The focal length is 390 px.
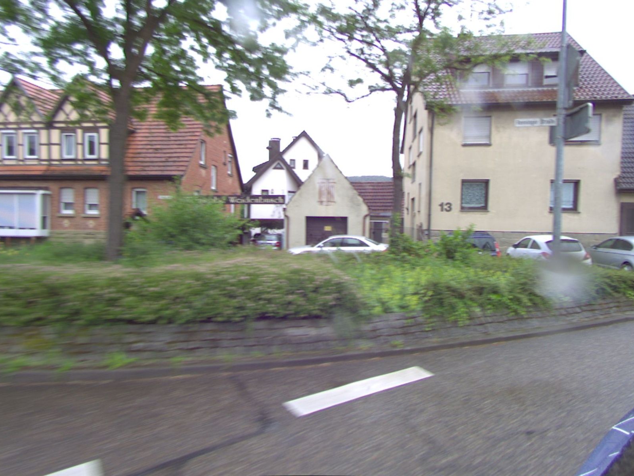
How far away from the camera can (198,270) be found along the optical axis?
4.44 meters

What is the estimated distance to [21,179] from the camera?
20.5m

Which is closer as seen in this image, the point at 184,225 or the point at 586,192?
the point at 184,225

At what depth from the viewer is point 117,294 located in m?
4.14

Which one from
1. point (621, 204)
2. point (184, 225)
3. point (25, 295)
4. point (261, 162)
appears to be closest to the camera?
point (25, 295)

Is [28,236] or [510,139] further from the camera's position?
[28,236]

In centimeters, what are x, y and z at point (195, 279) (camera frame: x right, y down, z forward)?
(-136, 45, 442)

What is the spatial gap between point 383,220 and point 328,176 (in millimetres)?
10523

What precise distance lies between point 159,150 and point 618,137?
21.5 meters

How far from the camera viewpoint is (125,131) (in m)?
6.54

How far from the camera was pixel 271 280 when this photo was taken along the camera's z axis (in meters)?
4.58

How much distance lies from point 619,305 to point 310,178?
1368cm

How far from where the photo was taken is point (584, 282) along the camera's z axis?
668cm

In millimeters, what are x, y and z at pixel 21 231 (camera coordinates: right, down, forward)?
(-15353, -304, 20127)

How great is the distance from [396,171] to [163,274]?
588cm

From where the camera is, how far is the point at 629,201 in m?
17.1

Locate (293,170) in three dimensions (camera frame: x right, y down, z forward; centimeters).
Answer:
(-212, -595, 3615)

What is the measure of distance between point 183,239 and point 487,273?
6.94 meters

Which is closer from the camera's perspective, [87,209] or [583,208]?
[583,208]

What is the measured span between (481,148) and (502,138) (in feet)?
3.15

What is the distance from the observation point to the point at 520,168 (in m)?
17.6

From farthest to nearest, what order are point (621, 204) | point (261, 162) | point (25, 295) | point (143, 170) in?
point (261, 162) → point (143, 170) → point (621, 204) → point (25, 295)

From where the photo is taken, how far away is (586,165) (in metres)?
17.2
